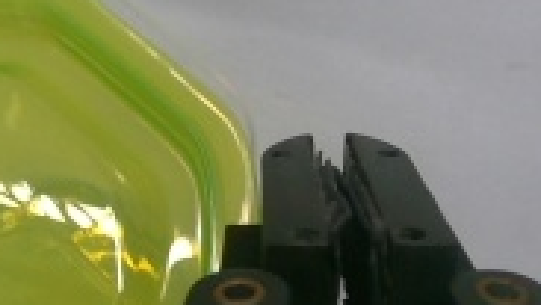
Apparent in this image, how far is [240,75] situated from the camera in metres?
0.181

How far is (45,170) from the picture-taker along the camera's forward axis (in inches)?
6.56

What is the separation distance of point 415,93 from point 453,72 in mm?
13

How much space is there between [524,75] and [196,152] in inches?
3.72

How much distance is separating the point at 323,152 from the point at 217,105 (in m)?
0.031

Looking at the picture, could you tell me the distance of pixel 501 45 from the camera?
0.607ft

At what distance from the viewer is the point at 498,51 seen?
0.605 feet

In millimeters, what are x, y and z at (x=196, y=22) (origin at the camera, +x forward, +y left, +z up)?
(190, 22, 38)

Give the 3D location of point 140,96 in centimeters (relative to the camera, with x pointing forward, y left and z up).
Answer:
(17.3, 3.5, 1.5)

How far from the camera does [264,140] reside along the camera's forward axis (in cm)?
17.3

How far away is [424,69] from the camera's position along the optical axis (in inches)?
7.16

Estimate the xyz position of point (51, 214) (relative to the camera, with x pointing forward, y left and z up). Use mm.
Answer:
(162, 55, -16)

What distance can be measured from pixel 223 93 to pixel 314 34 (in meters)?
0.033

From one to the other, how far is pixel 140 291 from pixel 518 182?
10.0cm

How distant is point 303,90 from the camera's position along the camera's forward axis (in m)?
0.179

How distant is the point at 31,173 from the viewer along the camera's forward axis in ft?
0.546

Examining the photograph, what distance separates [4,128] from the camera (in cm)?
17.2

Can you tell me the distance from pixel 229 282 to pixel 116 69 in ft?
0.380
